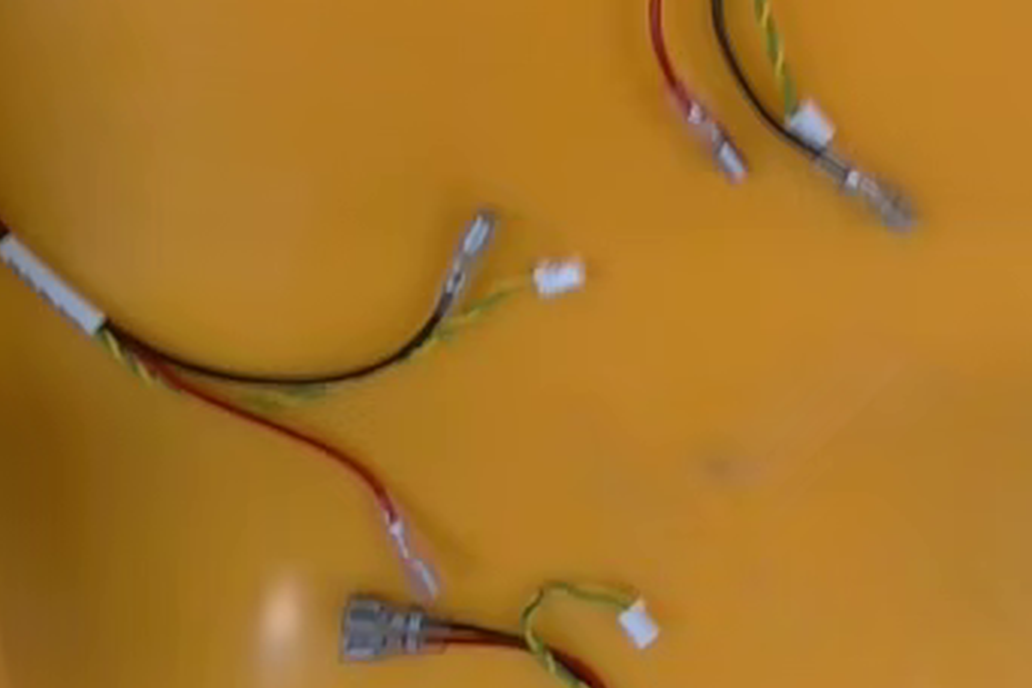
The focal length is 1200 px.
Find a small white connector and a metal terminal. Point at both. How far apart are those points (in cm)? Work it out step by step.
Small white connector: pixel (638, 626), depth ~ 24.8 cm
Metal terminal: pixel (363, 626), depth ~ 24.8 cm
Gap across the image ~ 5.8 cm
Depth gap = 24.8 - 24.8 = 0.0 cm
Total distance = sqrt(gap across the image**2 + depth gap**2) = sqrt(5.8**2 + 0.0**2) = 5.8 cm
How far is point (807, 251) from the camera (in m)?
0.226
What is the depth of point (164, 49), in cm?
21.3
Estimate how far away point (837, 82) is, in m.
0.216
